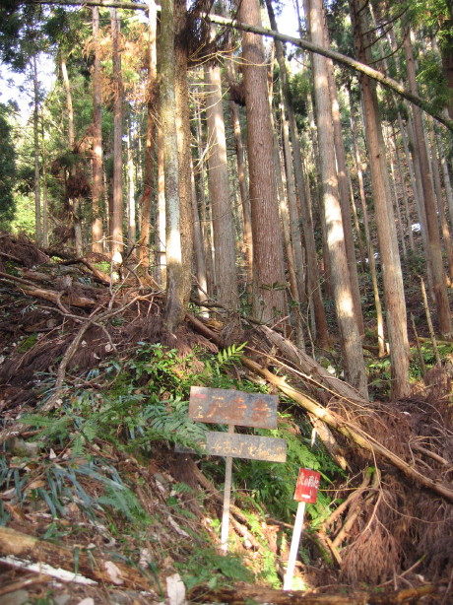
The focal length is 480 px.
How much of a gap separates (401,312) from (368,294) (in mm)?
16498

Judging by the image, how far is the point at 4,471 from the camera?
371 centimetres

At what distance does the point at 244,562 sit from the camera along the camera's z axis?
420 cm

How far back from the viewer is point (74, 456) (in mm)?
3938

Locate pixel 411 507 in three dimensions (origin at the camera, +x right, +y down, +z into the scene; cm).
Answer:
(186, 207, 482)

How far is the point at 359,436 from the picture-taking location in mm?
5395

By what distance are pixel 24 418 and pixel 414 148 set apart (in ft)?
69.6

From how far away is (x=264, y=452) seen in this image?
14.4 feet

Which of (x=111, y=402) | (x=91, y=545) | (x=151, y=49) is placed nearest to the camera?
(x=91, y=545)

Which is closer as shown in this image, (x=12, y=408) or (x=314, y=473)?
(x=314, y=473)

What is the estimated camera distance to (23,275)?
7.87 m

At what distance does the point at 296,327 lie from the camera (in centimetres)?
1027

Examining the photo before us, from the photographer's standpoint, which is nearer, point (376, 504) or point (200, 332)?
point (376, 504)

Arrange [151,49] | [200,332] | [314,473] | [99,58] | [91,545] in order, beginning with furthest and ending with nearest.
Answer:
[99,58] → [151,49] → [200,332] → [314,473] → [91,545]

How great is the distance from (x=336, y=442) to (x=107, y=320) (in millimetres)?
3455

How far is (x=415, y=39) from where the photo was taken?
23.0m

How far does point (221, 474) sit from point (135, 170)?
29951mm

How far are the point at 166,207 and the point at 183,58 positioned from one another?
2251mm

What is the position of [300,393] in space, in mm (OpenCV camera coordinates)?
(928, 1137, 5961)

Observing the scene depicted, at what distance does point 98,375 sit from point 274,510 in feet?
8.23

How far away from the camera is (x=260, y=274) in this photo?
895cm

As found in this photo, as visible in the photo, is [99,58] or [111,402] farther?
[99,58]

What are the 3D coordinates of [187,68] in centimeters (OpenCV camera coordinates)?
(-57, -343, 700)
